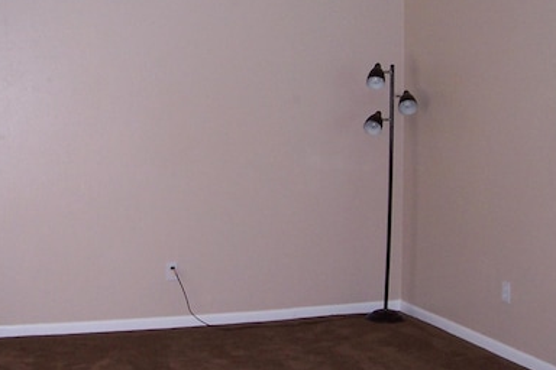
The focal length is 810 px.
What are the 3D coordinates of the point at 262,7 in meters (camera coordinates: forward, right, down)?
(5.20, -0.10, -1.15)

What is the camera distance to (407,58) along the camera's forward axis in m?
5.52

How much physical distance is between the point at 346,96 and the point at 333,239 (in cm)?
97

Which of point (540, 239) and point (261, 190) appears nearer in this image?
point (540, 239)

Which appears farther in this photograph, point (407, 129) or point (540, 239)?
point (407, 129)

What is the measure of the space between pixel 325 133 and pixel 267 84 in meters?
0.52

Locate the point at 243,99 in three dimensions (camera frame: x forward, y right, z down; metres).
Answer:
(5.21, -0.22, -0.56)

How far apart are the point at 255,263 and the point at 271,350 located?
76cm

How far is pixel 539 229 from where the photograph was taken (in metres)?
4.35

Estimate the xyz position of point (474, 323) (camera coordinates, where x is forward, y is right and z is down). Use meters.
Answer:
(4.89, 1.15, 0.81)

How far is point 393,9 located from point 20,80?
2.51 meters

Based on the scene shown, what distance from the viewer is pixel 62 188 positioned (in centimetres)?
489

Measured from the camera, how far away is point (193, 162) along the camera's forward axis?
16.8ft

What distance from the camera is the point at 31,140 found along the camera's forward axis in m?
4.81

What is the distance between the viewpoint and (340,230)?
5528 mm

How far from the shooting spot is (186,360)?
449cm

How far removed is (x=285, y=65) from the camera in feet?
17.3

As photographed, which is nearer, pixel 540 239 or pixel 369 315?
pixel 540 239

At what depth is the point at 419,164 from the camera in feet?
17.8

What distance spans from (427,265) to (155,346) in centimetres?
185

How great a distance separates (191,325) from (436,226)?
1.69 meters
